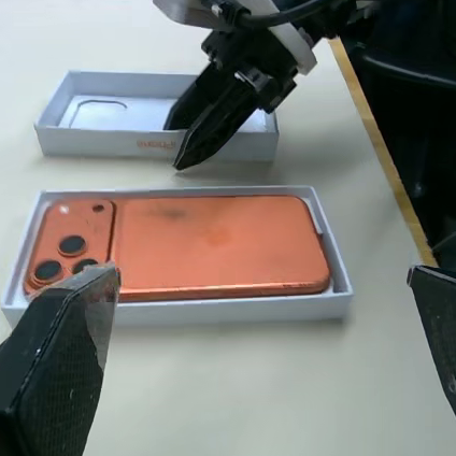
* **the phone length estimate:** 15.7 cm.
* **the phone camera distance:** 23.4 cm.
